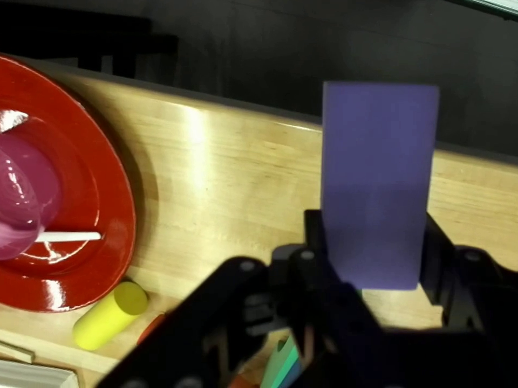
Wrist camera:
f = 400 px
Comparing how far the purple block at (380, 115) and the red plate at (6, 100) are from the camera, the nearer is the purple block.
